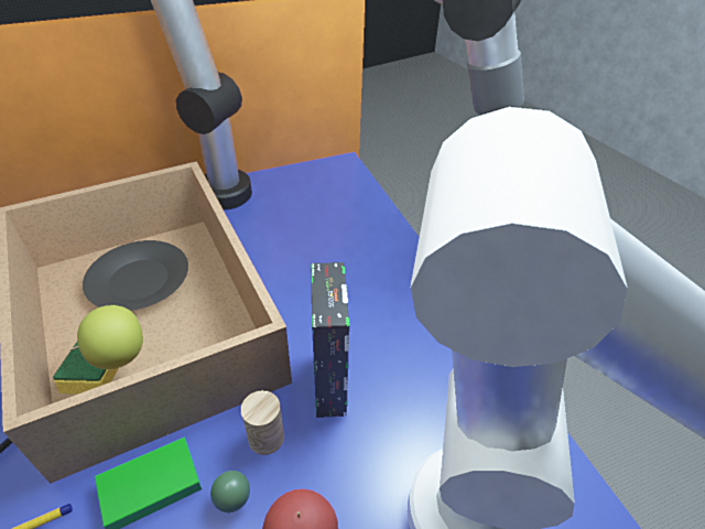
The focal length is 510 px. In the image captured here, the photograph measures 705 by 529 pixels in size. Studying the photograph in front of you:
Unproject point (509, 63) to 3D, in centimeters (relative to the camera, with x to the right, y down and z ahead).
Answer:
(18.2, -23.3, 59.2)

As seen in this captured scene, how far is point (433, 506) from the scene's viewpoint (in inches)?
21.41

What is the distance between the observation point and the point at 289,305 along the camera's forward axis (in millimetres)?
792

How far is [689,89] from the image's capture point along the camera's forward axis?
2.226m

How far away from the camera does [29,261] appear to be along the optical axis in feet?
2.608

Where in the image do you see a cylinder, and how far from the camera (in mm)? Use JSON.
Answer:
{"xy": [262, 422], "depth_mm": 570}

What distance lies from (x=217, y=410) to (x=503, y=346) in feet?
1.538

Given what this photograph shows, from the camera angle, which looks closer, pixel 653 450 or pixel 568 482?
pixel 568 482

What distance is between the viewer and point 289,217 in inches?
37.41

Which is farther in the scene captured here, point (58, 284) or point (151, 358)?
point (58, 284)

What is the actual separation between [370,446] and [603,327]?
0.430 meters

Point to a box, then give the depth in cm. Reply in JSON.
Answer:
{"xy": [329, 338], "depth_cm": 54.4}

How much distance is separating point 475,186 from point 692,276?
2104 millimetres

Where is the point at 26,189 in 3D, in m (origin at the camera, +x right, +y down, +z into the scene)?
(-0.577, -0.134, 0.904)

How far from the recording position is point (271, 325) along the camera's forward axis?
0.609 m

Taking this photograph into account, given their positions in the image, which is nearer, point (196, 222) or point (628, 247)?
point (628, 247)

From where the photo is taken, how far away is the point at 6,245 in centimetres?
70.1

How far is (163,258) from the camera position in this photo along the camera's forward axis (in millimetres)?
847

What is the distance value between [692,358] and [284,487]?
0.451m

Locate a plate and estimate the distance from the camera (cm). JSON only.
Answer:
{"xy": [136, 274], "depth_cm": 82.3}
